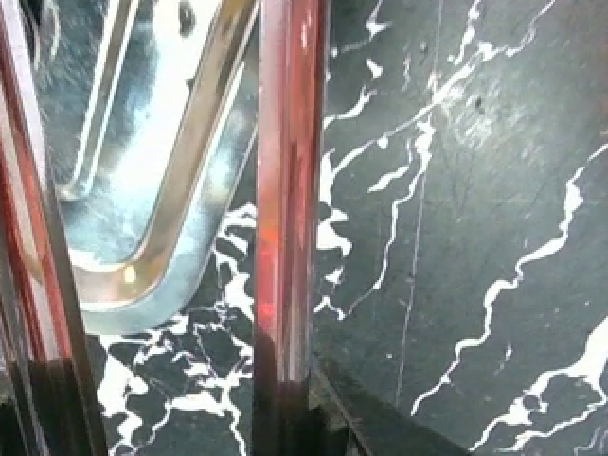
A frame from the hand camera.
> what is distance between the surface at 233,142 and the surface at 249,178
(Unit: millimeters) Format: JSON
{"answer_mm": 15}
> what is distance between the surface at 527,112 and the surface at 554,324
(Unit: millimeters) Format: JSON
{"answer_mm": 72}
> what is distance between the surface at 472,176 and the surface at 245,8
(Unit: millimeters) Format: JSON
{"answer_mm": 76}
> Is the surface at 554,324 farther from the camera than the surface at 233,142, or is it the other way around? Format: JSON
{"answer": "surface at 554,324"}
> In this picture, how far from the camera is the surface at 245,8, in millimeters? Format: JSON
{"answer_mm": 186}
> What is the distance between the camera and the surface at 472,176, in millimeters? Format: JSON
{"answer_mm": 209}
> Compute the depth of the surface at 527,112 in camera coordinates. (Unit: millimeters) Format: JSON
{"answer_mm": 198}
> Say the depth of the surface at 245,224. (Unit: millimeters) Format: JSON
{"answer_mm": 223}
